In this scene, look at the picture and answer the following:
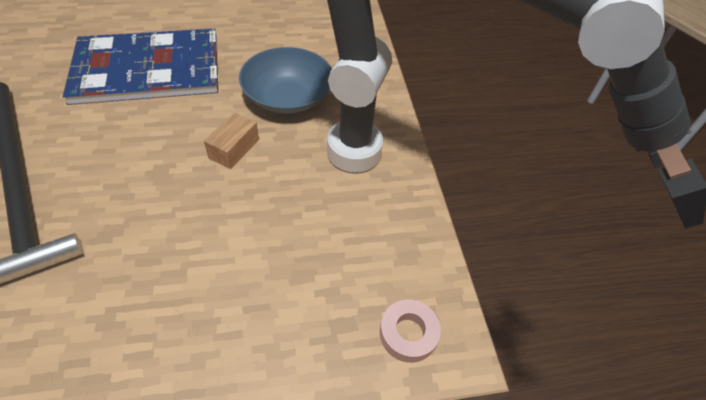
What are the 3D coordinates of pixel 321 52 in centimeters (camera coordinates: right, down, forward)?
(-5.4, -25.6, 83.0)

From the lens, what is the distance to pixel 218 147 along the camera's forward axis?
0.64 metres

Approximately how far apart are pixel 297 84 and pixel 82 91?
0.32m

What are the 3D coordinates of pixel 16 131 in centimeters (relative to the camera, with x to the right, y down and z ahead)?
(-46.4, -9.5, 66.1)

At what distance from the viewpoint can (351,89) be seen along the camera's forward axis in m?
0.56

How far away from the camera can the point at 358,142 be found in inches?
25.23

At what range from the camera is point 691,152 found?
1891 millimetres

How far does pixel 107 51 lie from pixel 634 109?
0.75 m

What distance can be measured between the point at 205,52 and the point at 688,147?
1933 millimetres

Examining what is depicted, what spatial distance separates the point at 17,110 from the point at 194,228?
355 millimetres

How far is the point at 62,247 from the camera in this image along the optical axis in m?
0.55

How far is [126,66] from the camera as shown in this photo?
75.4 centimetres

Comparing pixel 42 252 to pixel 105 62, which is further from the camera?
pixel 105 62

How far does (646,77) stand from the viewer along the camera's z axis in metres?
0.41

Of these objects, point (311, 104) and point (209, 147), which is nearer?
point (209, 147)

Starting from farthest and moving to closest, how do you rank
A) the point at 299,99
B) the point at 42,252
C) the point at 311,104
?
the point at 299,99, the point at 311,104, the point at 42,252

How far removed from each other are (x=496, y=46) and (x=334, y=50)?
5.383ft

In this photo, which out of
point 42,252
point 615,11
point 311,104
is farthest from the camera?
point 311,104

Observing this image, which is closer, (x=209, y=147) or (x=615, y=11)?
(x=615, y=11)

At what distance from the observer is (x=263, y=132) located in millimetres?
707

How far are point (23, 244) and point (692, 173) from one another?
69.6 cm

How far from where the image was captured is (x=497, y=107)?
198.3 centimetres

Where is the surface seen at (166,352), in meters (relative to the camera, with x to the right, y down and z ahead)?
(-0.196, 0.160, 0.506)
